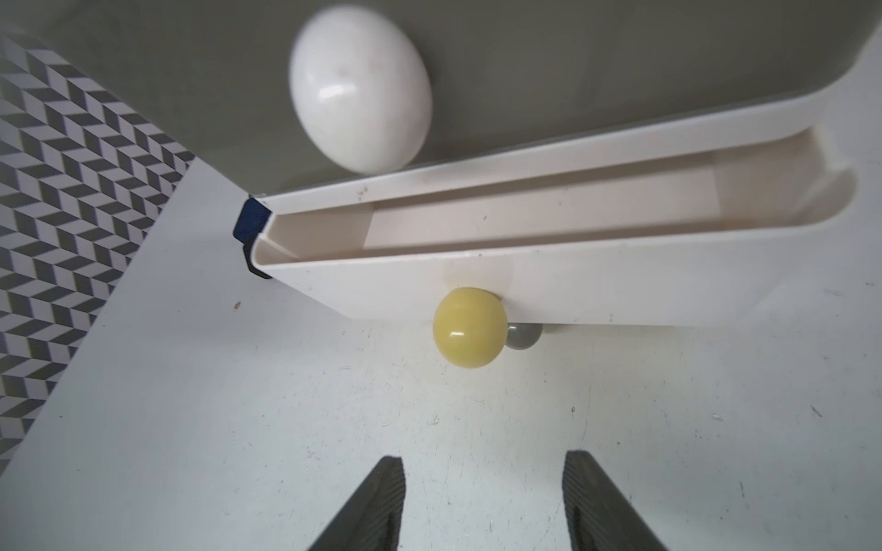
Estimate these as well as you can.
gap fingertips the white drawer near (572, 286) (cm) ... 6.2
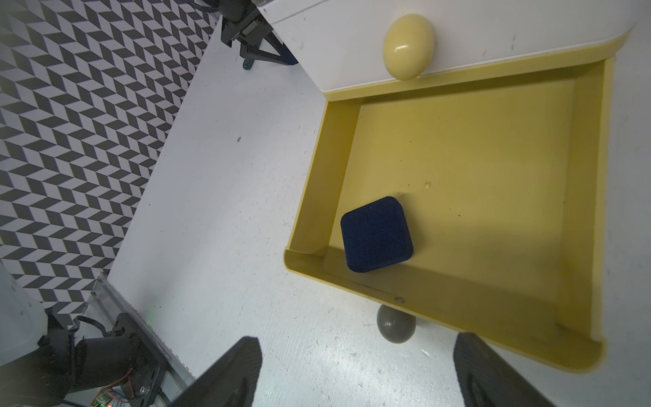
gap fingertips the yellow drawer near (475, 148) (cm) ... 17.9
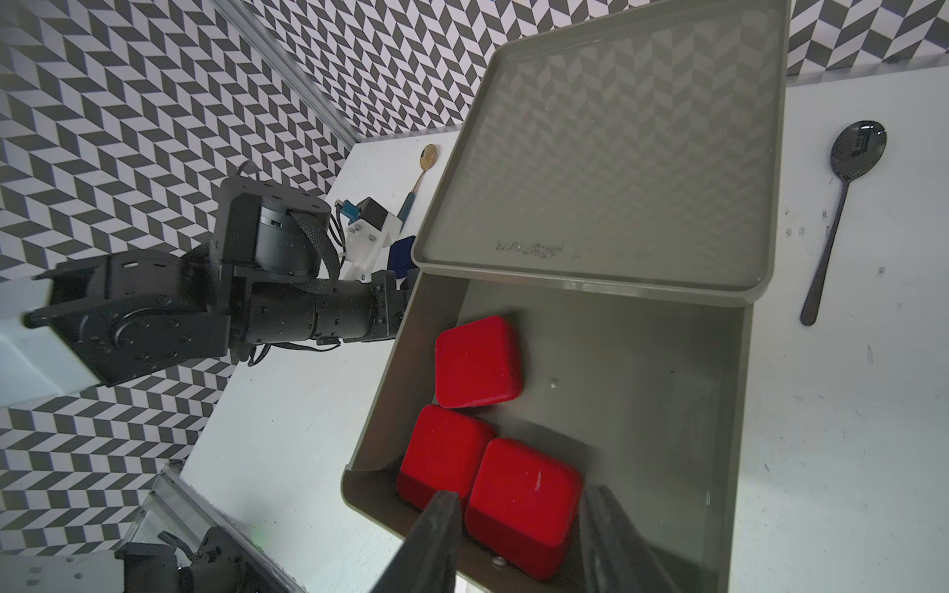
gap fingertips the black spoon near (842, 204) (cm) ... 42.5
